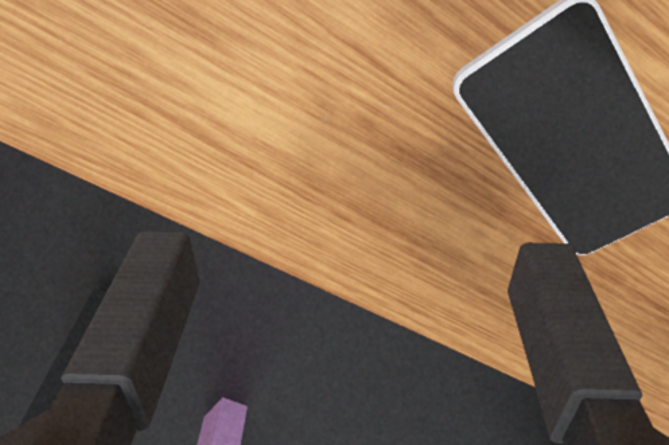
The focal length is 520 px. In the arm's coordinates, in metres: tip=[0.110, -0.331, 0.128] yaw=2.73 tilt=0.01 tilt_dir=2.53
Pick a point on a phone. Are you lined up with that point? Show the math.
Phone: at (575, 125)
Where the gripper would land: (355, 15)
Error right in the picture ≈ 0.111 m
Error up in the picture ≈ -0.049 m
Picture right, in the arm's axes = (cos(yaw), sin(yaw)) = (cos(2.73), sin(2.73)) = (-0.916, 0.400)
Picture up, in the arm's axes = (-sin(yaw), cos(yaw)) = (-0.400, -0.916)
Move = error right × picture right + error up × picture up = 0.111 × (-0.916, 0.400) + (-0.049) × (-0.400, -0.916) = (-0.082, 0.089) m
New position = tip + move = (0.110, -0.331) + (-0.082, 0.089) = (0.028, -0.242) m
Length of the move = √((-0.082)² + 0.089²) = 0.121 m
Lined up (within 0.02 m)? 0.121 ≥ 0.02, so no
